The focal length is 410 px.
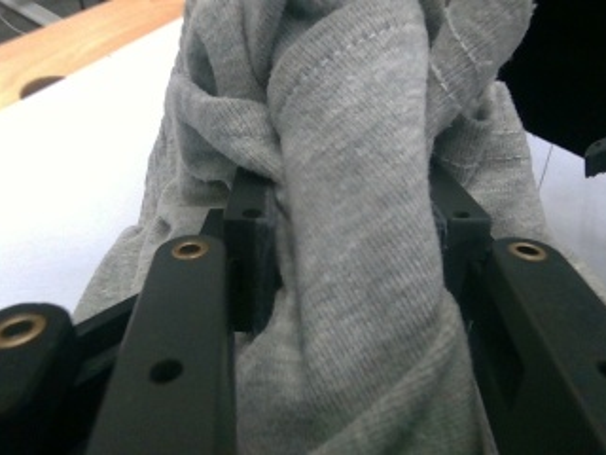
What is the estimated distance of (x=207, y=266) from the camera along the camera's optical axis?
2.93 inches

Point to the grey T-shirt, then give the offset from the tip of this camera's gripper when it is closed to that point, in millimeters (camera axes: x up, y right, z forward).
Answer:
(353, 122), offset (16, 3, -28)

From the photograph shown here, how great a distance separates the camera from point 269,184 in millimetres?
92

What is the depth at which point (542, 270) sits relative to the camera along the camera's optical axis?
0.07 m

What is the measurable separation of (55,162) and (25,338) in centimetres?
27.6

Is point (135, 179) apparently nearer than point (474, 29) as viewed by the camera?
No

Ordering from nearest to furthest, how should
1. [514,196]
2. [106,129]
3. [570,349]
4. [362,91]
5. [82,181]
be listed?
[570,349] → [362,91] → [514,196] → [82,181] → [106,129]

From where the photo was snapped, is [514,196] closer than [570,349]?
No

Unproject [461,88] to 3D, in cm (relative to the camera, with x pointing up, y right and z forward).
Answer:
(3.0, 3.4, 8.8)

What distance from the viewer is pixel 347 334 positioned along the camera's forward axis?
0.07 metres

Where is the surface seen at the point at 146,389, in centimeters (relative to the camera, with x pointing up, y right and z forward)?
(-2.1, -2.0, 5.2)

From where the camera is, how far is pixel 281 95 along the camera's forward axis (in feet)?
0.28

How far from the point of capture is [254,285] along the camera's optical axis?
8.4cm

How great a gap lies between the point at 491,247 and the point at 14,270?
0.26 meters

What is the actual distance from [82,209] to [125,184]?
33 millimetres

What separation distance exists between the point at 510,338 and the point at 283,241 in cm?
4.6

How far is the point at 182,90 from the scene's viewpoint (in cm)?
10.2

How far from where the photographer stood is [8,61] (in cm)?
39.0
